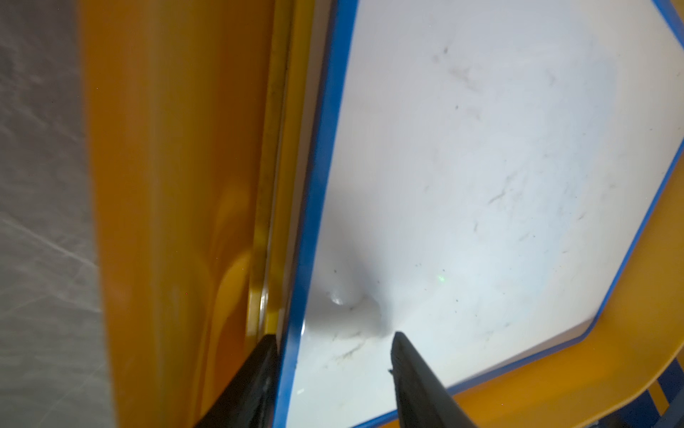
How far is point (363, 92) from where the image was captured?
0.068 m

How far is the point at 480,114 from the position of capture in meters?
0.083

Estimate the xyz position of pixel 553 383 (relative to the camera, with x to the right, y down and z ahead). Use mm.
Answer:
(141, 105, 154)

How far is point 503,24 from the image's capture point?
2.85 inches

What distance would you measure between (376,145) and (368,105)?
1.1 cm

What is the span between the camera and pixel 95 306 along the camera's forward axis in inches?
4.02

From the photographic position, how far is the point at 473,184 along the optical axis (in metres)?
0.093

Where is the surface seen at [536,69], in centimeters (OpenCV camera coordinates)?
(7.1, -4.6, 8.5)

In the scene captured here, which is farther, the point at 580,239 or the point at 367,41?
the point at 580,239

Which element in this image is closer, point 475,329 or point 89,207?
point 89,207

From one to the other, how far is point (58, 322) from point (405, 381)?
0.140m

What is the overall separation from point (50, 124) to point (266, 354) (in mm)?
103

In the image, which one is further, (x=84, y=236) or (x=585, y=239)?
(x=585, y=239)

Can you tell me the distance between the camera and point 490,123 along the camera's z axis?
3.36 inches

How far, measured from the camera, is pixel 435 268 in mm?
104

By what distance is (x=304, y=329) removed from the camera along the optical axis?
0.104 m

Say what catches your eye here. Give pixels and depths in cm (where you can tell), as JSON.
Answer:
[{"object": "storage box", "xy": [166, 186]}, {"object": "whiteboard", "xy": [499, 167], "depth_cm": 9.4}]

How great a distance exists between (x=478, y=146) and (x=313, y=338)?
100 mm
